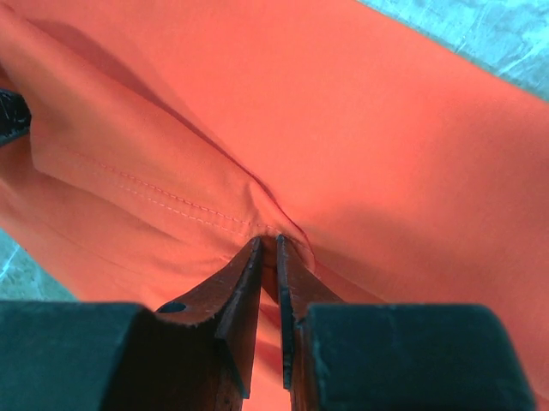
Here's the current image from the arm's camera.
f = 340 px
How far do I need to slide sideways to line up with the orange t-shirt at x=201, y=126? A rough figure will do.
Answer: Should be 3 centimetres to the left.
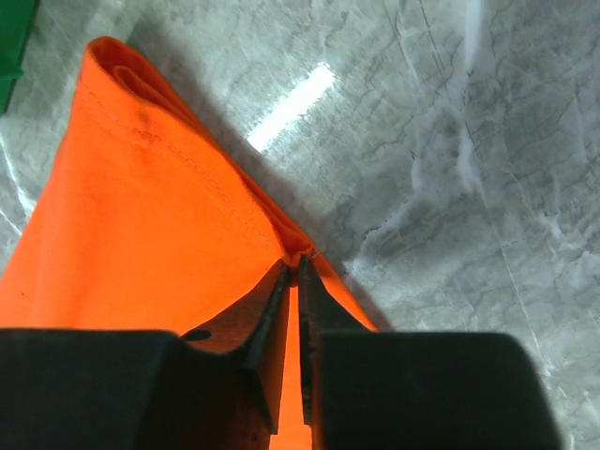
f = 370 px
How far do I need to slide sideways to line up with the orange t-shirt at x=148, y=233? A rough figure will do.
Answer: Should be 7 centimetres to the left.
